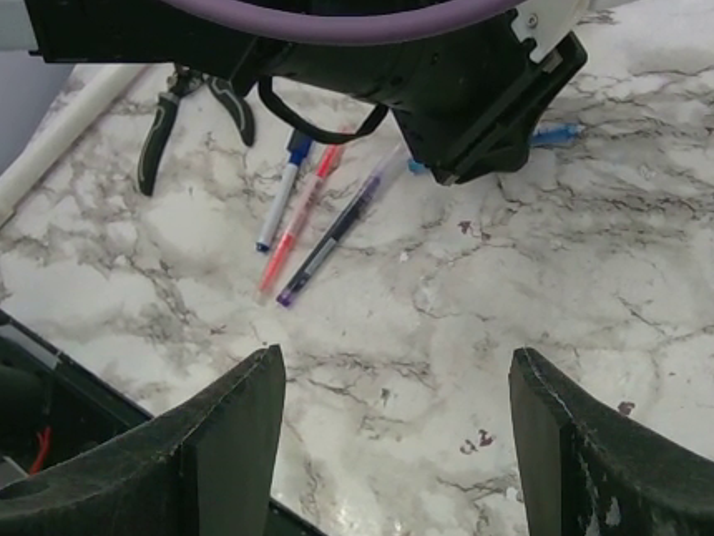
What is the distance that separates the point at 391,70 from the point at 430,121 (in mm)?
62

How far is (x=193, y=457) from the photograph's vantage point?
0.305ft

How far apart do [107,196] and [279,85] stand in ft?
0.633

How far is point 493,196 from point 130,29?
255 millimetres

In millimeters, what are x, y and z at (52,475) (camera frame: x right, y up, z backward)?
(-38, -26, -85)

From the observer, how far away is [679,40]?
1.290ft

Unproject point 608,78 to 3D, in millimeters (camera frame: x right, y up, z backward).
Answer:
(162, 122, -408)

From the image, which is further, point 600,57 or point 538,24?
point 600,57

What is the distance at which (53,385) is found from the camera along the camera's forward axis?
0.542 meters

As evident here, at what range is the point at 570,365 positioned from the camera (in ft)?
1.158

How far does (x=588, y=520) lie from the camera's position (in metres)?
0.075

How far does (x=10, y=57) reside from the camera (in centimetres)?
72.5

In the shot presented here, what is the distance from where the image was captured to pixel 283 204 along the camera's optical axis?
0.497 m

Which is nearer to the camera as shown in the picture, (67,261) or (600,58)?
(600,58)

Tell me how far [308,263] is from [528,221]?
0.512ft

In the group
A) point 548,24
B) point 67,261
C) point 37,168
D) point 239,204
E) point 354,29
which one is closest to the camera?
point 354,29

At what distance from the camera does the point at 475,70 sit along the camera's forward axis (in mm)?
299

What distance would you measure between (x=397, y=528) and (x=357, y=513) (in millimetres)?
28

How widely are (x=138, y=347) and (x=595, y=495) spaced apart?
49.3 cm

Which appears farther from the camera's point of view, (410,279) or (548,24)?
(410,279)

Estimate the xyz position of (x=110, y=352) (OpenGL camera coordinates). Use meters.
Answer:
(-0.195, -0.068, -0.537)

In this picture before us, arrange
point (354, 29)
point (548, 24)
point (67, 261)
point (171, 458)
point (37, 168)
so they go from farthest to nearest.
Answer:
point (37, 168), point (67, 261), point (548, 24), point (354, 29), point (171, 458)

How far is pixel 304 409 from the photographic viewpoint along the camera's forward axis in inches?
16.86
